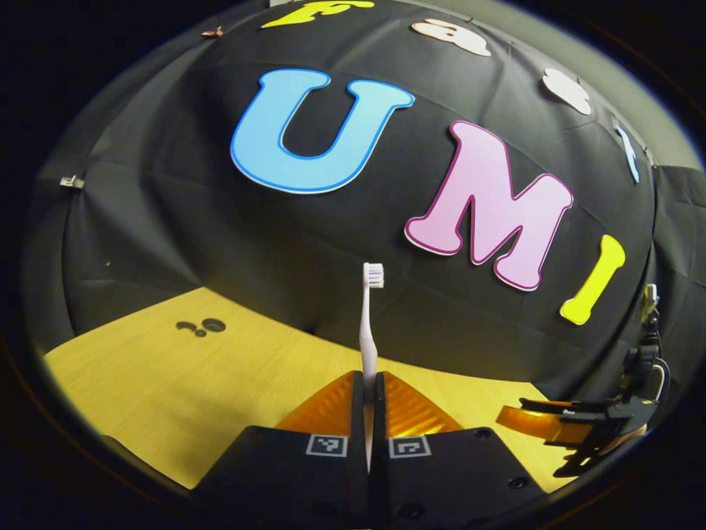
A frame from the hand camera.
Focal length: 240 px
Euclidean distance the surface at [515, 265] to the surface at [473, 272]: 101 millimetres
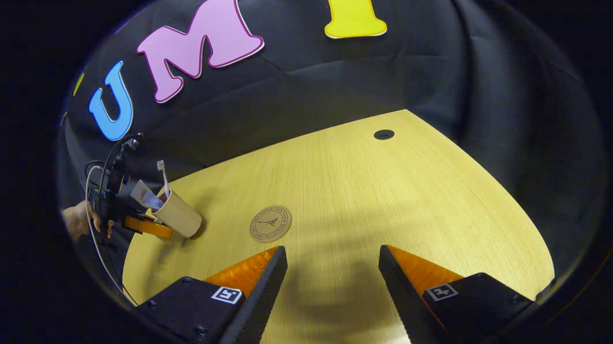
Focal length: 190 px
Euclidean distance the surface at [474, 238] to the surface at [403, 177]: 182 millimetres
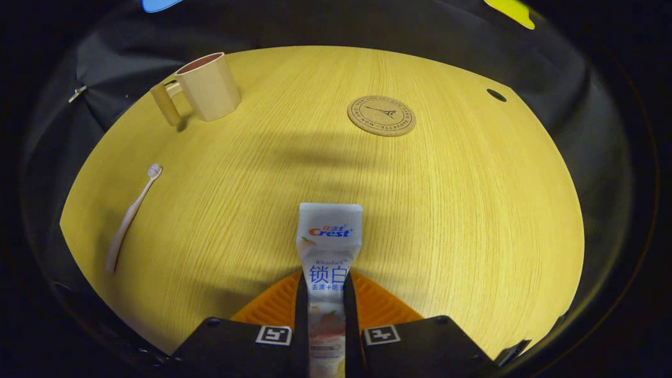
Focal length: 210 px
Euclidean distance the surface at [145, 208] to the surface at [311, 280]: 227 millimetres
